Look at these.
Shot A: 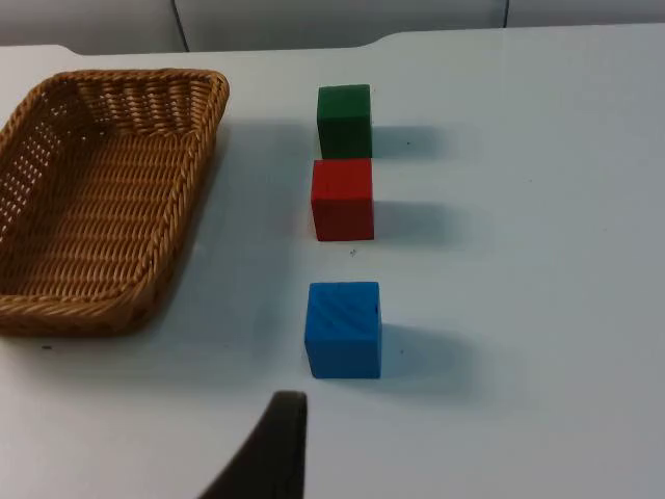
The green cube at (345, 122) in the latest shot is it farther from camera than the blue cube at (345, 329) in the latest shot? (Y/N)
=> Y
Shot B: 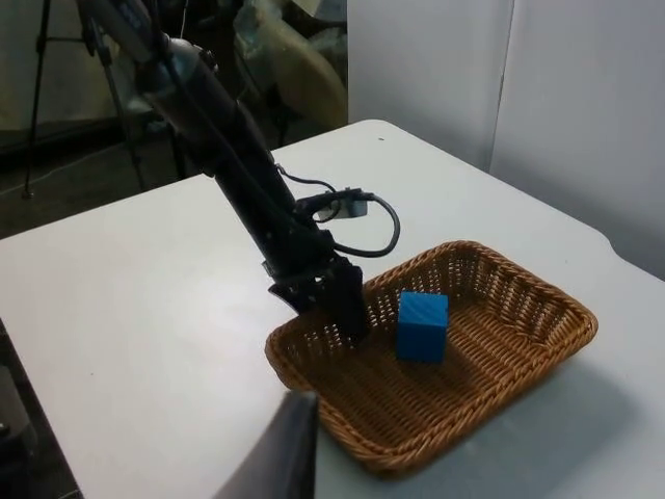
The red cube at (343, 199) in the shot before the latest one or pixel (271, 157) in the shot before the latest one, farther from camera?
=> Pixel (271, 157) in the shot before the latest one
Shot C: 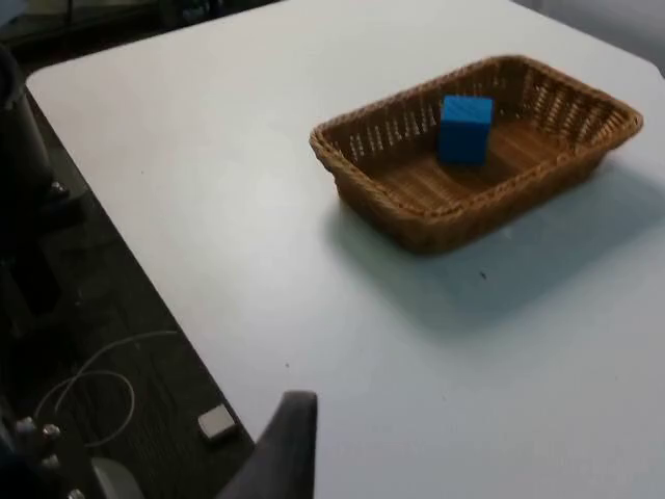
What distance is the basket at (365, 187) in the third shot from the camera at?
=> 55.4 cm
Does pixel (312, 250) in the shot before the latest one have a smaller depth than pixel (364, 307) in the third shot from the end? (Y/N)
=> N
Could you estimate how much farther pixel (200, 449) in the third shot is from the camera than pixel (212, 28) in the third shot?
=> 32.5 cm
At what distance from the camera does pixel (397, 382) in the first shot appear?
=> 44.8 cm
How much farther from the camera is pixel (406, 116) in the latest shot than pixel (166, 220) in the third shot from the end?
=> 16.6 cm
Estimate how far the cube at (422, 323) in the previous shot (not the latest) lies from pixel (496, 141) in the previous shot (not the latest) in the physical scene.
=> 52.5 cm
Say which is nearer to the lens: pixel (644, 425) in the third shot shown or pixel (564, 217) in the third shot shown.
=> Pixel (644, 425) in the third shot shown
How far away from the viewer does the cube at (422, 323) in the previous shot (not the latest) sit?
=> 62.9 cm
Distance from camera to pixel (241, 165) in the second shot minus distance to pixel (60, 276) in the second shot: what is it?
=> -25.7 cm
